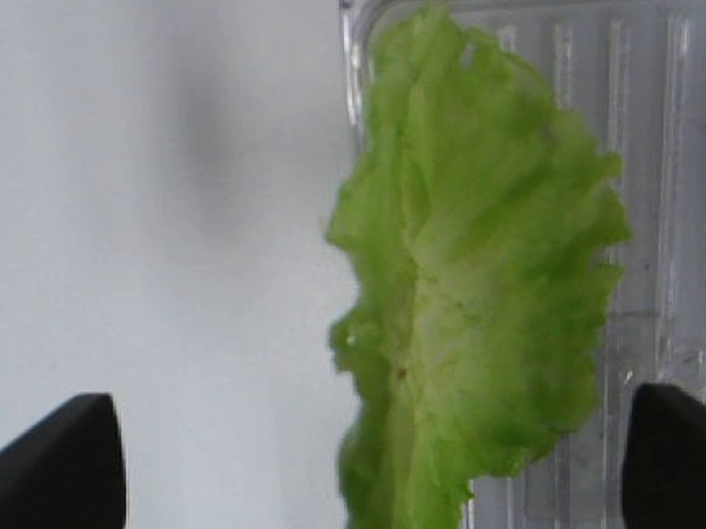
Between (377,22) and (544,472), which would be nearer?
(377,22)

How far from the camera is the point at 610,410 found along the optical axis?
0.188 meters

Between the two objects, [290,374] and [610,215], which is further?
[290,374]

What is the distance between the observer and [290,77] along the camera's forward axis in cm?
16.7

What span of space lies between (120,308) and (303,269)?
4.4 cm

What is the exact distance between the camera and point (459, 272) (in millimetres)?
158

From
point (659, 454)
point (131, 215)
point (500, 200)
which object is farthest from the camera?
point (131, 215)

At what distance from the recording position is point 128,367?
192mm

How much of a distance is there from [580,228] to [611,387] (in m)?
0.045

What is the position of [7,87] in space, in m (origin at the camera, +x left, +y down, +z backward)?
(0.073, -0.037, -0.172)

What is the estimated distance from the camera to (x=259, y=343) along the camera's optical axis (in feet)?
0.616

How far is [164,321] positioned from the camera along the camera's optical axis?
18.8 centimetres

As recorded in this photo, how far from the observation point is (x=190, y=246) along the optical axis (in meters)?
0.181

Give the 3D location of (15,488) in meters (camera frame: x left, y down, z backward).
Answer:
(0.037, 0.024, -0.091)

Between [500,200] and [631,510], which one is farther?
[500,200]

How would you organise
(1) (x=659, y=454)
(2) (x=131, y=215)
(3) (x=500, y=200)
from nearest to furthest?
(1) (x=659, y=454)
(3) (x=500, y=200)
(2) (x=131, y=215)

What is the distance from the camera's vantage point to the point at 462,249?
0.157 m

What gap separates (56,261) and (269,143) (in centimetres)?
5.6

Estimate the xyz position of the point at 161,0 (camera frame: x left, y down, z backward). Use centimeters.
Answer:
(3.9, -5.4, -16.4)

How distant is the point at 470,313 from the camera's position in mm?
162

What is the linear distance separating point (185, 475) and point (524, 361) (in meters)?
0.088

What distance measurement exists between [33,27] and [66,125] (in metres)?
0.021

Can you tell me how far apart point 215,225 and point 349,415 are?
55mm
